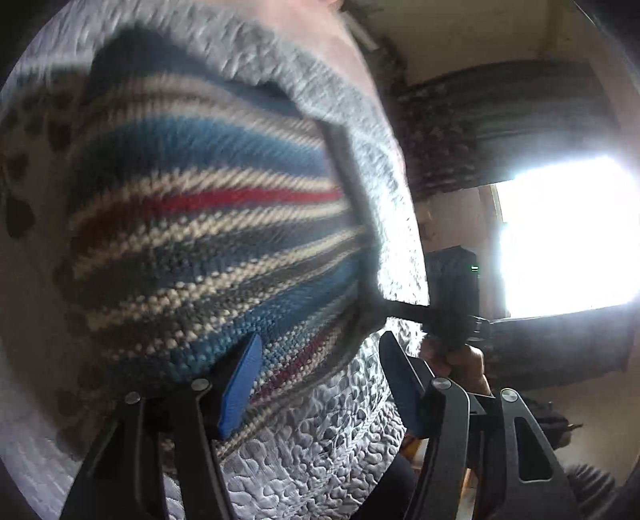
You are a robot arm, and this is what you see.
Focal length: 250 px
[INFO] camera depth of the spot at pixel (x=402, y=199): 22.1 in
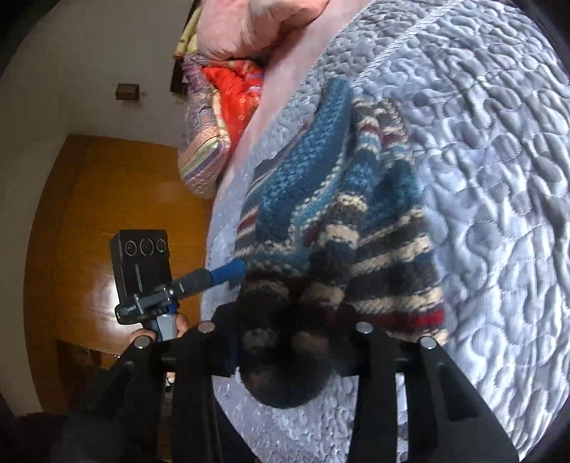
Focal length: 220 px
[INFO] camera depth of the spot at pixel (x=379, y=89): 7.2 in
